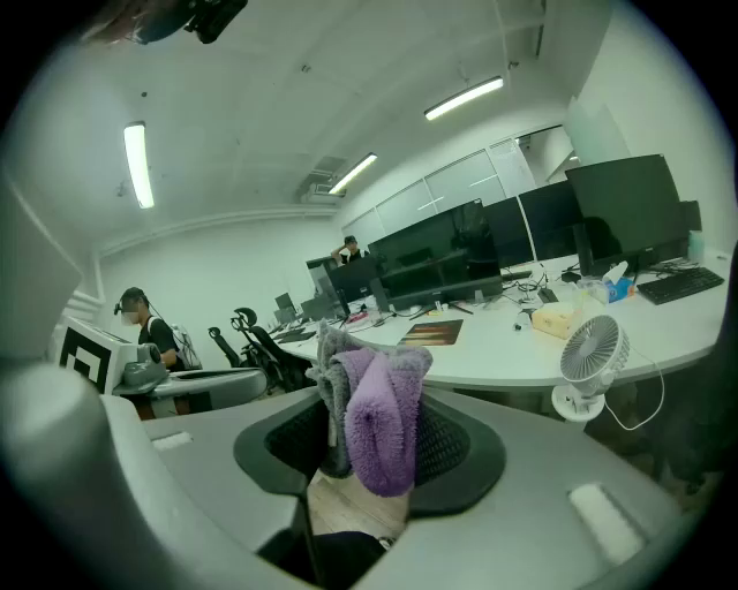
In this picture, how far from the camera is the cloth near (379,396)?
Approx. 0.07 m
In this picture, how far from the camera is the spot at (280,296)?
Approx. 2.76 m
In this picture, how far from the camera is the spot at (245,182)?
Approx. 2.44 m
In this picture, how far from the camera is the spot at (260,150)?
Approx. 2.01 m
In this picture, how far from the camera is the spot at (416,219)?
Approx. 3.18 m
In this picture, how far from the camera is the spot at (495,281)?
Approx. 0.67 m
is the camera less than 0.5 m away from the spot at (529,271)
Return a boolean.
False
